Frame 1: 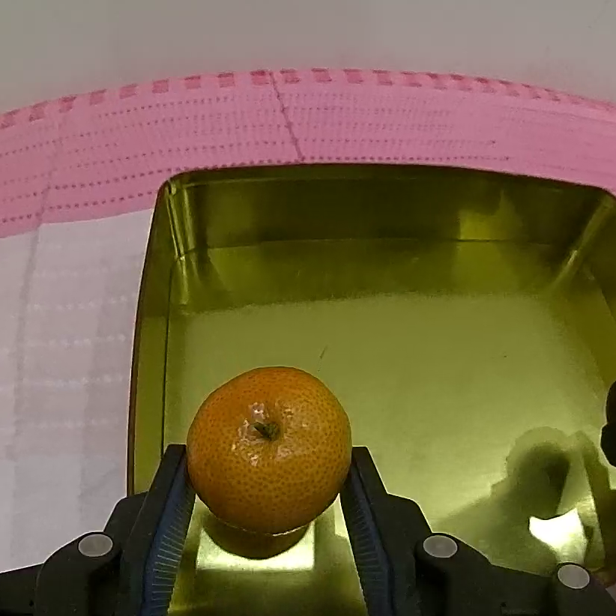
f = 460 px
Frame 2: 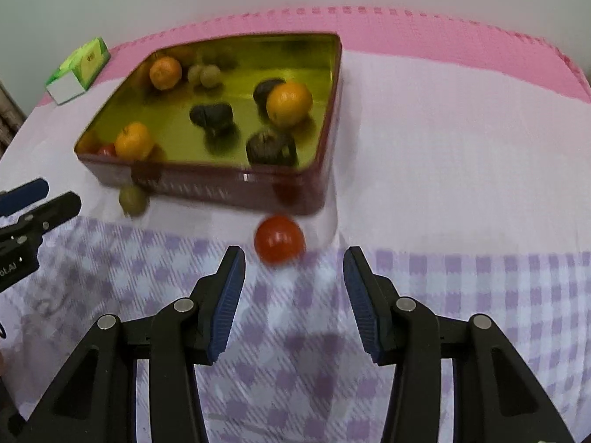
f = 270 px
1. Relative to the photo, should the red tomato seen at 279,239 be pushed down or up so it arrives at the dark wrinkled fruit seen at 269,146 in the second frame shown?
up
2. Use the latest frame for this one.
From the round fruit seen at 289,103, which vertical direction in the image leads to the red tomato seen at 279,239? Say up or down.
down
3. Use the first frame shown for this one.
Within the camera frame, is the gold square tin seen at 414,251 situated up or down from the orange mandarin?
up
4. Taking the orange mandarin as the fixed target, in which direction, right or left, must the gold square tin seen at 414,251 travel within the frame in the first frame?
left
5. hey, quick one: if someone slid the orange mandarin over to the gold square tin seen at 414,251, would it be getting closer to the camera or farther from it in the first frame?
farther
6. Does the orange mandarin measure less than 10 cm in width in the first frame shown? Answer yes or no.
yes
